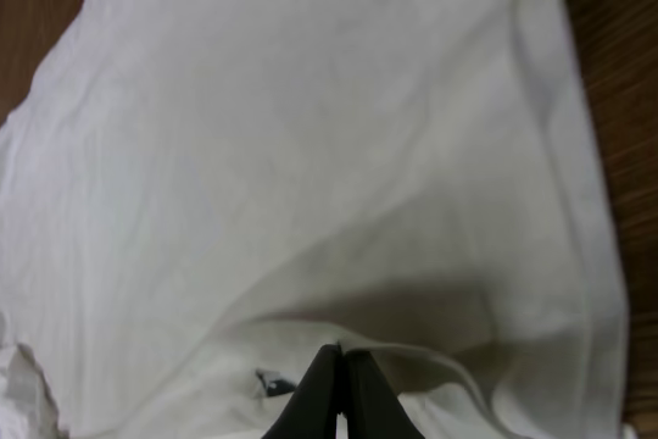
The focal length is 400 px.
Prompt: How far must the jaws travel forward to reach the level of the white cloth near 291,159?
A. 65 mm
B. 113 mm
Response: A

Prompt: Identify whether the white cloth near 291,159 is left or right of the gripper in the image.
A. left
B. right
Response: A

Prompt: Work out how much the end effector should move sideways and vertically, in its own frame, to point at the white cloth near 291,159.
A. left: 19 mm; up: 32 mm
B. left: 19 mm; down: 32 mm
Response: A

